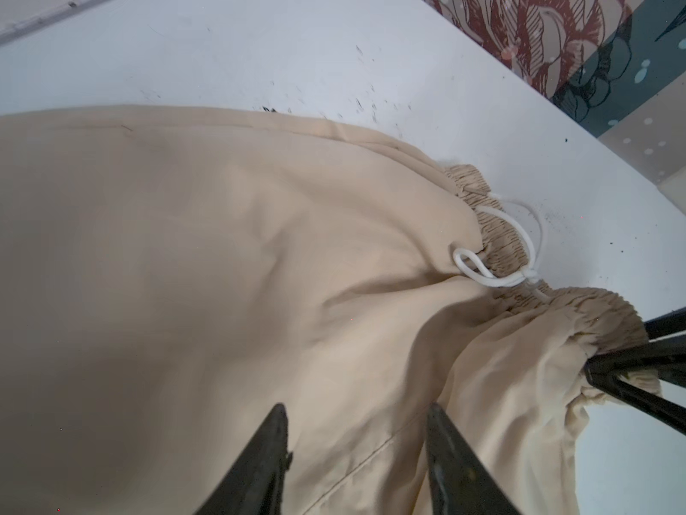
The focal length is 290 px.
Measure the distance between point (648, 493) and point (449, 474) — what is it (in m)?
0.283

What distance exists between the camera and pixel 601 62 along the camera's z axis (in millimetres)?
344

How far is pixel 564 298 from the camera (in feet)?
0.620

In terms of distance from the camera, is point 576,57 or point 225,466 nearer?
point 225,466

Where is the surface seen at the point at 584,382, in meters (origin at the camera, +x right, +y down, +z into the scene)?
(0.154, 0.074, 0.179)

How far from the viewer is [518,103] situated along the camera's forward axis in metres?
0.334

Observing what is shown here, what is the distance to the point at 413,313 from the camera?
8.40 inches

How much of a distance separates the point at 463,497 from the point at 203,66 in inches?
13.56

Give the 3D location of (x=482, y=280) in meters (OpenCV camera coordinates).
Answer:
(0.108, 0.017, 0.219)

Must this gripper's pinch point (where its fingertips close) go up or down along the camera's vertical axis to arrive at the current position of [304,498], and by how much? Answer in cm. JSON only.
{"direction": "down", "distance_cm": 9.1}

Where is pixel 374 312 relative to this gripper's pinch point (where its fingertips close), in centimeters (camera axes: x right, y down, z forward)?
(1.9, -1.2, 11.0)

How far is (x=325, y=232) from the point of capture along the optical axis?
0.727 ft

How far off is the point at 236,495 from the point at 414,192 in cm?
20.7

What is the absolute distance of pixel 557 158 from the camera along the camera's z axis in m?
0.317

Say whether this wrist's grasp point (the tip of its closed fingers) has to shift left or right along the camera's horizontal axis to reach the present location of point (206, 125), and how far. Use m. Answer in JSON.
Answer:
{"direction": "left", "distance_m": 0.122}

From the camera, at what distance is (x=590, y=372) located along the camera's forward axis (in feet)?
0.572

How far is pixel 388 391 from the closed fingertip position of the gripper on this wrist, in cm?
12.4

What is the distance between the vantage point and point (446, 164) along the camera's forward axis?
0.945 ft

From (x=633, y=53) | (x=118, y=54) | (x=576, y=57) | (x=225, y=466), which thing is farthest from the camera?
(x=576, y=57)

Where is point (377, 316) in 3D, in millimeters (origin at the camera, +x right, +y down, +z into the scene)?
(25, 39, 205)

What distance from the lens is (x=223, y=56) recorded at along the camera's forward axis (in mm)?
284

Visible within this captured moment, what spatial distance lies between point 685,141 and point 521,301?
35.9 centimetres

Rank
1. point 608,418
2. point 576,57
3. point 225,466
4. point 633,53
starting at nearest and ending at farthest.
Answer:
point 225,466 < point 608,418 < point 633,53 < point 576,57

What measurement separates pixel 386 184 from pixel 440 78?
18.6 centimetres

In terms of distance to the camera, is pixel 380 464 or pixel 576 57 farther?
pixel 576 57

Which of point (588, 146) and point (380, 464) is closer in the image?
point (380, 464)

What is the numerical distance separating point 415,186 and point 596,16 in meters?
0.331
